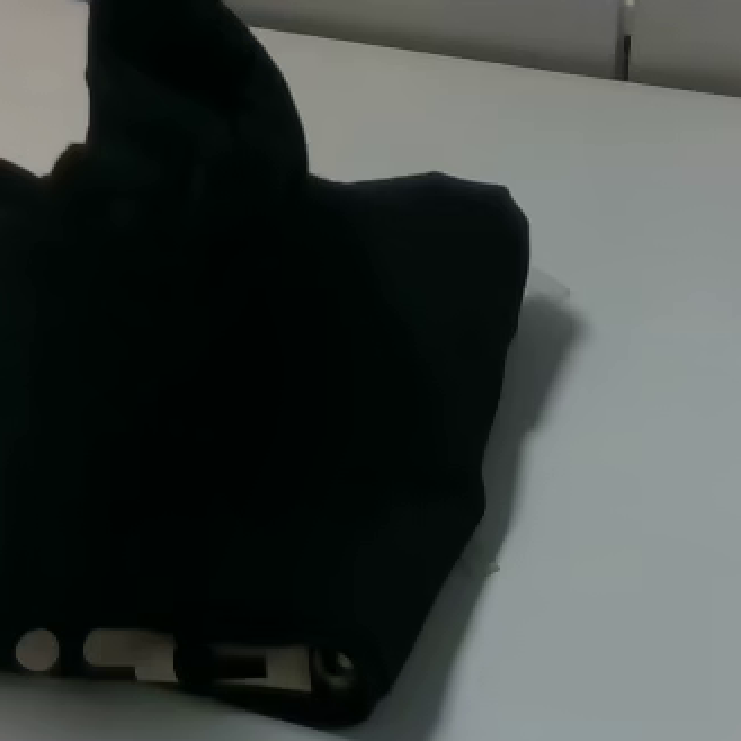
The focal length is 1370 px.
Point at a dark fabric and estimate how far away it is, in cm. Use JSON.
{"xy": [199, 370], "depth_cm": 44.1}
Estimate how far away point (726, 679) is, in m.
0.45
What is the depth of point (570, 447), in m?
0.52
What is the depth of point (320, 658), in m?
0.43
